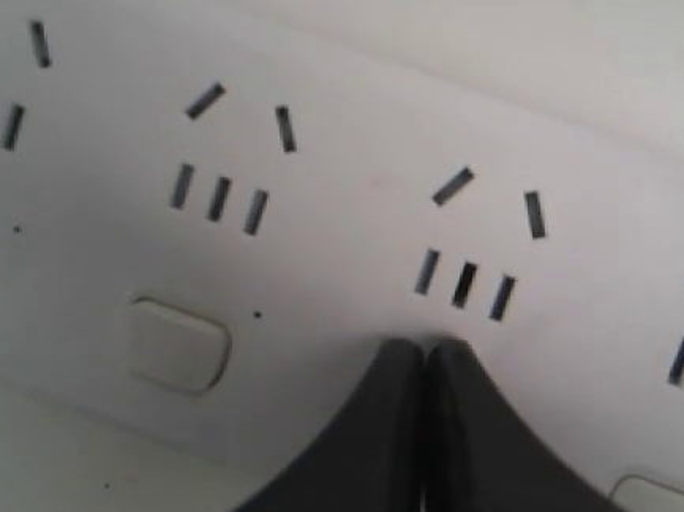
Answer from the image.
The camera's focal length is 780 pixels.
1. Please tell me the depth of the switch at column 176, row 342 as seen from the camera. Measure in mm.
131 millimetres
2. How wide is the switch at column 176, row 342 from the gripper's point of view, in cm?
1.7 centimetres
